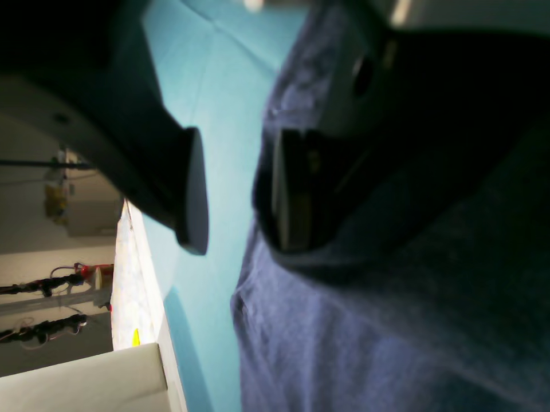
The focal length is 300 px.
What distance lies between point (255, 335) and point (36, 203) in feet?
13.43

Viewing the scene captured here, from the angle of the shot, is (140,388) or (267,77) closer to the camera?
(267,77)

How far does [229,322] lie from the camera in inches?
13.10

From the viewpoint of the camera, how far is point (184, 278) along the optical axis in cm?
46.4

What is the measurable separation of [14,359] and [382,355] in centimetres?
350.9

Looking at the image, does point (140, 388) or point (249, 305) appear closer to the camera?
point (249, 305)

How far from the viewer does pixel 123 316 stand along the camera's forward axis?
100.1cm

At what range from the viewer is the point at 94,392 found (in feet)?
1.56

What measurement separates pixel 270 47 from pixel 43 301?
162.1 centimetres

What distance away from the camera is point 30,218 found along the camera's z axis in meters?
3.19

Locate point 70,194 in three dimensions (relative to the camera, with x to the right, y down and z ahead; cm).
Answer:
(-230.7, -13.4, 321.4)

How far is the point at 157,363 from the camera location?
55.8cm

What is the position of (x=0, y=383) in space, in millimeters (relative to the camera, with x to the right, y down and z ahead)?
(-430, 279, 432)

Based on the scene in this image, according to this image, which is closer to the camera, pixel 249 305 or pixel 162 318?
pixel 249 305

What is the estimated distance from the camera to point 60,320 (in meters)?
1.24

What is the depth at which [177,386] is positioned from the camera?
484 mm

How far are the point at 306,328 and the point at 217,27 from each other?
328mm

